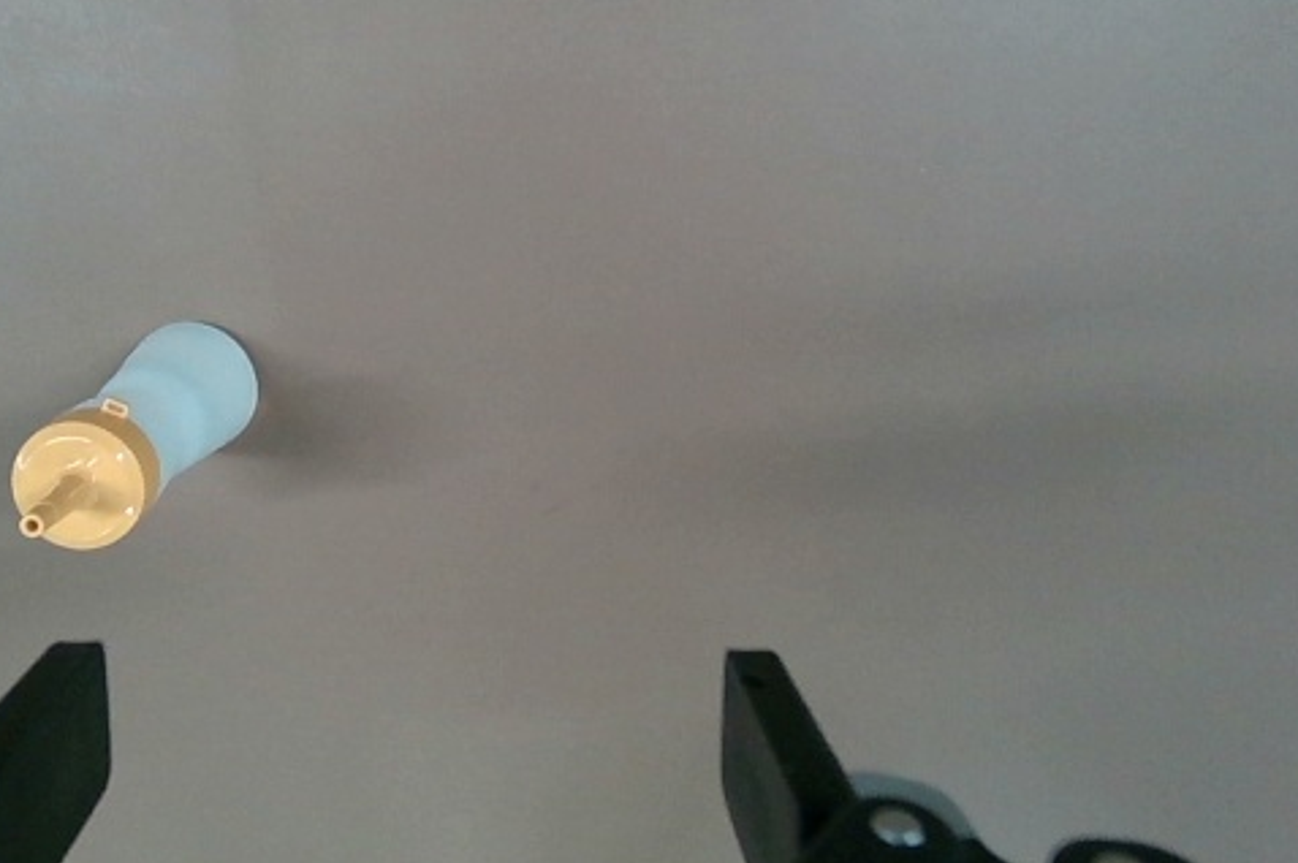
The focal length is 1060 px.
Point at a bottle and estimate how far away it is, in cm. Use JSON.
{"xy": [180, 394], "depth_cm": 47.0}
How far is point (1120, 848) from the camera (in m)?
0.10
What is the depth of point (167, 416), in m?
0.45
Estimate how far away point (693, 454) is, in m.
0.56
